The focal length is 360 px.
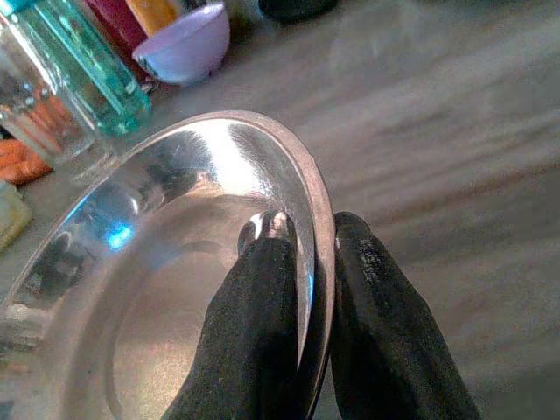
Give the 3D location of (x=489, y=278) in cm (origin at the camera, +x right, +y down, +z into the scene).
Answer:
(7.1, 2.5, 12.0)

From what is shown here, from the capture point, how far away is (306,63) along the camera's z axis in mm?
332

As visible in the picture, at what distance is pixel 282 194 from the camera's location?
13.3 centimetres

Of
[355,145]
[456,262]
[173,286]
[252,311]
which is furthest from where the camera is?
[355,145]

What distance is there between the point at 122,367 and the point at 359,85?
0.747 feet

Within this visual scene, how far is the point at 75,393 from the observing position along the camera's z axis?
0.144 m

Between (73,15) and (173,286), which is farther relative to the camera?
(73,15)

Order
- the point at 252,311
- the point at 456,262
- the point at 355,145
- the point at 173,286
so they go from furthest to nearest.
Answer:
the point at 355,145 → the point at 173,286 → the point at 456,262 → the point at 252,311

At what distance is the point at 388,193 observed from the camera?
0.170m

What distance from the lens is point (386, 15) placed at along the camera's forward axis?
1.099 feet

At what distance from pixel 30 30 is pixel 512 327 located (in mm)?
422

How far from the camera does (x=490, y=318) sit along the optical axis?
0.112 m

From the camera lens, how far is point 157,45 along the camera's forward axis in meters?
0.451

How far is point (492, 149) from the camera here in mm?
162

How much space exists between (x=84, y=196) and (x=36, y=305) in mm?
56

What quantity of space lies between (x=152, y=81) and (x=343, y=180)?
1.265 ft

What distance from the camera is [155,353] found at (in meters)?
0.139

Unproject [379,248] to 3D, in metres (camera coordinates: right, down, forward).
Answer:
(0.021, 0.009, 0.076)

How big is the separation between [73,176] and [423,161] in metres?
0.327

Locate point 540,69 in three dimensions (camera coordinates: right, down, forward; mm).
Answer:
(138, -72, 188)

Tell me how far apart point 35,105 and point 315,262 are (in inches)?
14.01
